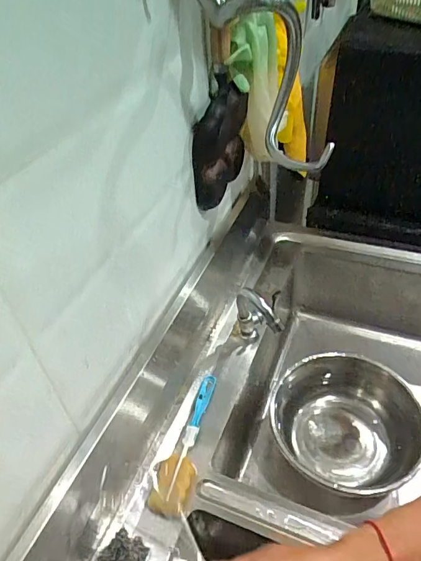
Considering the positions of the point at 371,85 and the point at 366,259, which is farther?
the point at 366,259

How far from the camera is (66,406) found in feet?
1.588

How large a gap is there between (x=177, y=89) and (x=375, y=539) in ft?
1.722

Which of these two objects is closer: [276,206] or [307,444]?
[307,444]

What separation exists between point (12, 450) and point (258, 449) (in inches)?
19.30

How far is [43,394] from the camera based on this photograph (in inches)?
17.53

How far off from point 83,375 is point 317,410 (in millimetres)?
539

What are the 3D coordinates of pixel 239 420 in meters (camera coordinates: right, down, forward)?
(0.059, 0.279, 0.864)

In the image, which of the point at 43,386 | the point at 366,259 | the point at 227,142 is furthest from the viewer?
the point at 366,259

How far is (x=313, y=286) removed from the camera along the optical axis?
1.008m

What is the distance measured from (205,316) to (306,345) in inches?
13.63

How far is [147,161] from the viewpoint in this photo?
57.4 centimetres

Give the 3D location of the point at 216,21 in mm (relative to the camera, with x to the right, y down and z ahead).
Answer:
(7, -318, 531)

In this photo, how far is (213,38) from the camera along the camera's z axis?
23.95 inches

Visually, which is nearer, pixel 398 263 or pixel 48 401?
pixel 48 401

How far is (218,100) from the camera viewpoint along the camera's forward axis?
0.655m

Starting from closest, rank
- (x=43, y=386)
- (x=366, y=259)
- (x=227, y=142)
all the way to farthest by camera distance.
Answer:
(x=43, y=386), (x=227, y=142), (x=366, y=259)

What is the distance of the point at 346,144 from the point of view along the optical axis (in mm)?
890

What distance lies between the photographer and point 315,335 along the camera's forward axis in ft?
3.357

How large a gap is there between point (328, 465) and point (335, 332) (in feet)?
1.078

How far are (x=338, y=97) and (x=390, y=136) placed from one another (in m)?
0.134

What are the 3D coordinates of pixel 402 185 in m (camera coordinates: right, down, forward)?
(0.442, -0.219, 0.996)

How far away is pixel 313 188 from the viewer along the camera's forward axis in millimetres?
977
